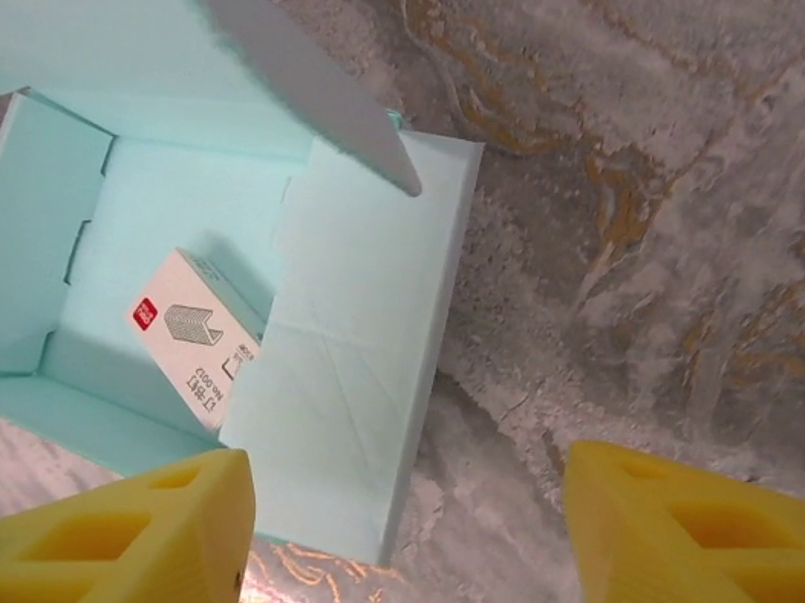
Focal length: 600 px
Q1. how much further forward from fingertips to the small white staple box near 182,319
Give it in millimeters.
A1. 96 mm

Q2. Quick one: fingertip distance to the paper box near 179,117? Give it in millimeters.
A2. 144 mm

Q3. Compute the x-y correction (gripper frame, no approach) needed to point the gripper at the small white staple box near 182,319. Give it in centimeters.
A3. 7.1 cm to the left, then 3.2 cm down

